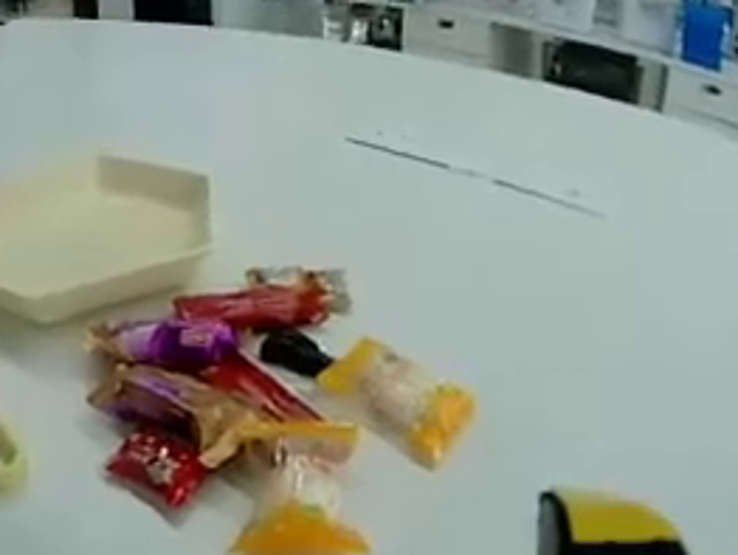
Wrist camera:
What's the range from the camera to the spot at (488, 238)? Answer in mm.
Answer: Roughly 479 millimeters.
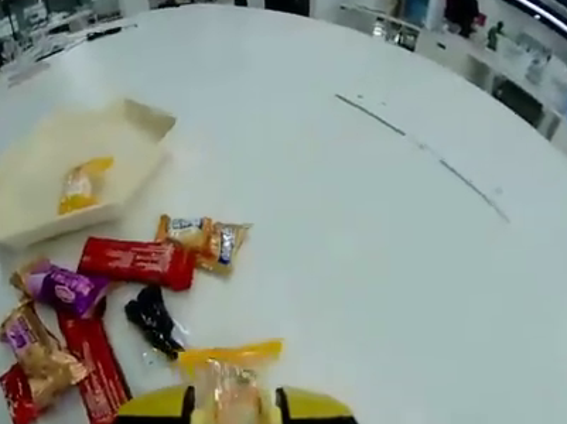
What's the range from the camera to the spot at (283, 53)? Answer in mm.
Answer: Roughly 567 millimeters.
